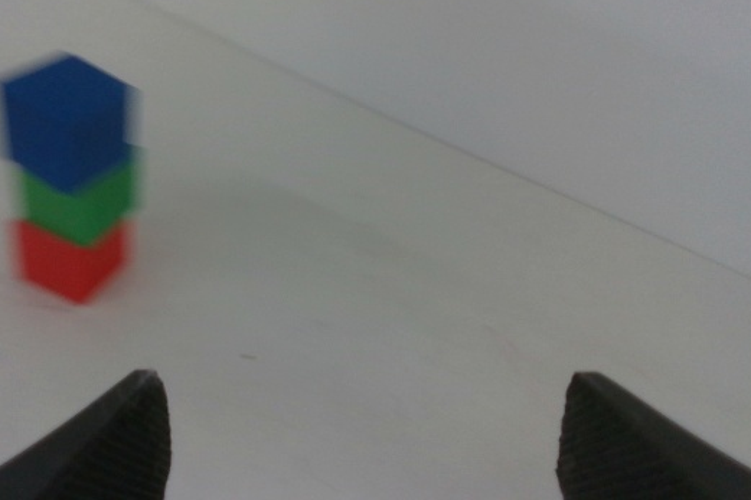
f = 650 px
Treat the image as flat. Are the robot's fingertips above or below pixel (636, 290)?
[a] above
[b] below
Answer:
[b]
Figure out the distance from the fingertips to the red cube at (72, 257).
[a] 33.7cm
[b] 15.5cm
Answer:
[a]
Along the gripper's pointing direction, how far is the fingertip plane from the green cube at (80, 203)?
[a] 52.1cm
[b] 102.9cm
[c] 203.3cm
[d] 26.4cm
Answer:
[d]
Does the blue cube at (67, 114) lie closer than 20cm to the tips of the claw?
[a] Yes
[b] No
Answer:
[b]
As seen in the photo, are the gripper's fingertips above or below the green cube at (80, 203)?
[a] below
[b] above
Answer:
[a]
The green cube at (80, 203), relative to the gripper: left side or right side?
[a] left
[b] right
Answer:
[a]
